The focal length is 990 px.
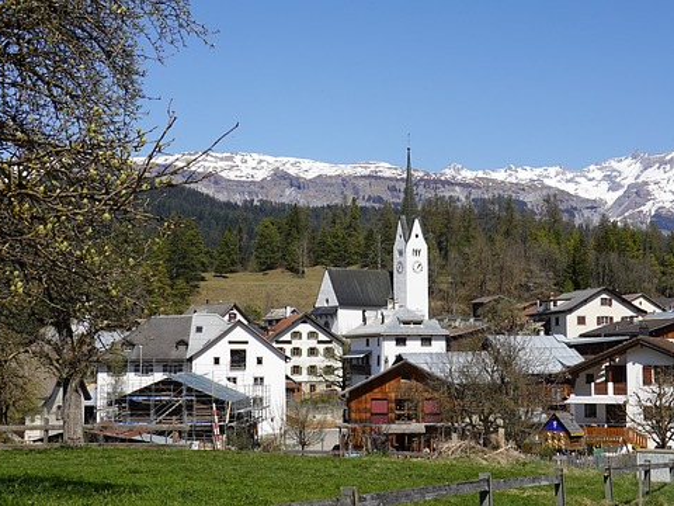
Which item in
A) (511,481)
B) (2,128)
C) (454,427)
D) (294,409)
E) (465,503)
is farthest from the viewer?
(294,409)

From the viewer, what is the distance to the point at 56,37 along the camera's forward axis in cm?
1058

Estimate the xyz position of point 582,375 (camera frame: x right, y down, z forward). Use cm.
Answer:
(1443, 724, 5791)

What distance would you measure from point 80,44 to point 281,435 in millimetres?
40013

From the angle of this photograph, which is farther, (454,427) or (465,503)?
(454,427)

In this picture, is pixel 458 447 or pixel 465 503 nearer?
pixel 465 503

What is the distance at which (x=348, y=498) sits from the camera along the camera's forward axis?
10.1 metres

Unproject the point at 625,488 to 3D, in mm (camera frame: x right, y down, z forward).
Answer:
(6410, 5226, 21818)

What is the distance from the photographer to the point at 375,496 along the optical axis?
10734 millimetres

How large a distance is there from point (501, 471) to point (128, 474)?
31.0 feet

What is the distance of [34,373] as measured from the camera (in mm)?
56756

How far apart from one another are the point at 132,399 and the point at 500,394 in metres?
24.6

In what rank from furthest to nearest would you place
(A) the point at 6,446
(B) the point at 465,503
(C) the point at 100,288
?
(A) the point at 6,446
(B) the point at 465,503
(C) the point at 100,288

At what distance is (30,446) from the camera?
2947 cm

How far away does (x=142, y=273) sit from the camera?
12.4 metres

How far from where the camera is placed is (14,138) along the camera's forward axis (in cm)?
970

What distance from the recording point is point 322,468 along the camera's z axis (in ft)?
76.3

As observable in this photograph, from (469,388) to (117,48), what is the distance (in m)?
34.6

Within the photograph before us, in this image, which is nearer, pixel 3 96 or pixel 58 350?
pixel 3 96

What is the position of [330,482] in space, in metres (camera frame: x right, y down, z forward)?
(-0.12, 4.57, 19.73)

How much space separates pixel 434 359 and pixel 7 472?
4433cm

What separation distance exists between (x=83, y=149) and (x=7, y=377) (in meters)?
39.3

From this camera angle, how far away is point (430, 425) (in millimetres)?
56989
